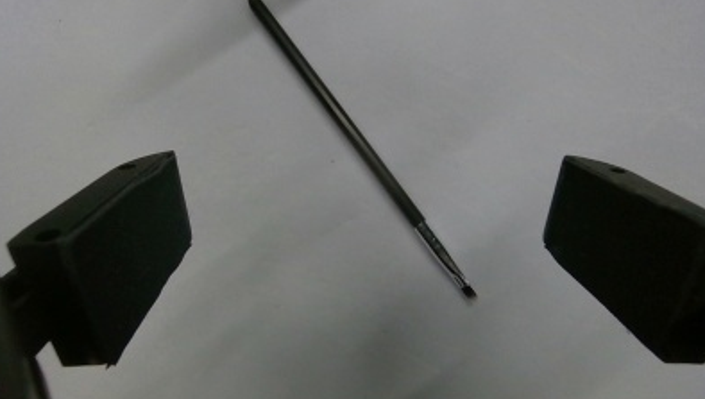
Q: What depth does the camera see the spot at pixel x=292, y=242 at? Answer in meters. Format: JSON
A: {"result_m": 0.153}
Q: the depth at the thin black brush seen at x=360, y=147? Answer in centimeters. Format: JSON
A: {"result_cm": 15.6}
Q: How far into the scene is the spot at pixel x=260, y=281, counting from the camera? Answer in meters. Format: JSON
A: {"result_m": 0.152}
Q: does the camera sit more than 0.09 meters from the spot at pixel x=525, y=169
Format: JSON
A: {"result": true}
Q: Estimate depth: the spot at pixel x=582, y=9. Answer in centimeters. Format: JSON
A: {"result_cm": 16.3}
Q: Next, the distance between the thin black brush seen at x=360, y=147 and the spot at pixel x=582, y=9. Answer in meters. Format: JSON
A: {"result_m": 0.109}
